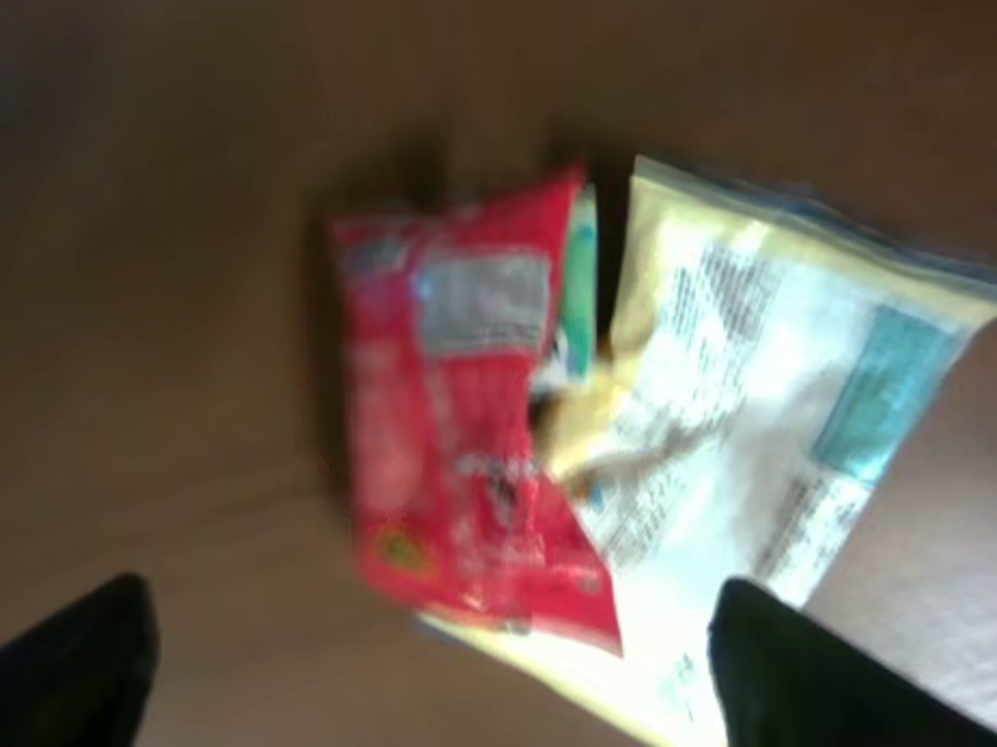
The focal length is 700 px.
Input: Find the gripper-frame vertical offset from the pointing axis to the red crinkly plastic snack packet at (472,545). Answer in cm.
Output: down 7.7
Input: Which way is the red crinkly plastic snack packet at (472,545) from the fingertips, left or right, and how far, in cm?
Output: right 1.3
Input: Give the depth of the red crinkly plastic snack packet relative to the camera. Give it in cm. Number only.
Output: 22.4
